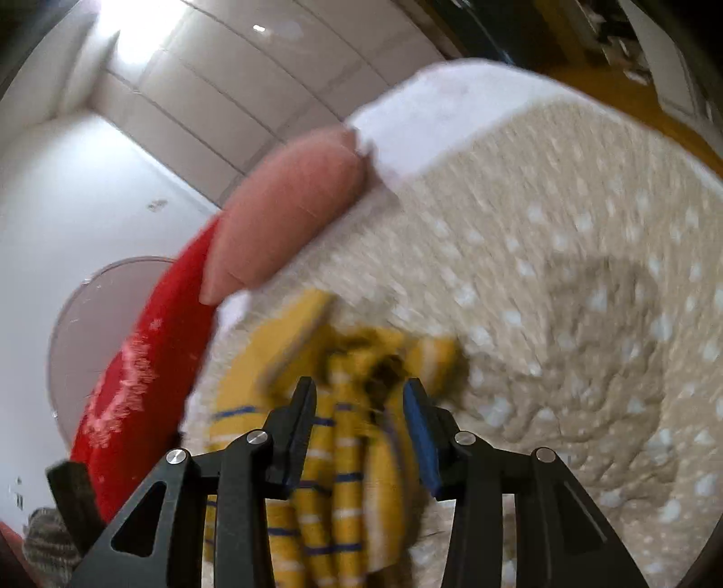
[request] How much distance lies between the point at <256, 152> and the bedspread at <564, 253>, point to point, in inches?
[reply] 88.0 inches
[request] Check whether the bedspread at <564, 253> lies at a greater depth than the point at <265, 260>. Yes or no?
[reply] no
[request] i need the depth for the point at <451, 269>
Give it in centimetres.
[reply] 22.6 centimetres
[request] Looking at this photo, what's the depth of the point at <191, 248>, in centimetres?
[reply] 75.1 centimetres
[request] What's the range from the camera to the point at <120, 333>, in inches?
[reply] 45.1 inches
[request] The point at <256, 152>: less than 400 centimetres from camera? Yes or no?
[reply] yes
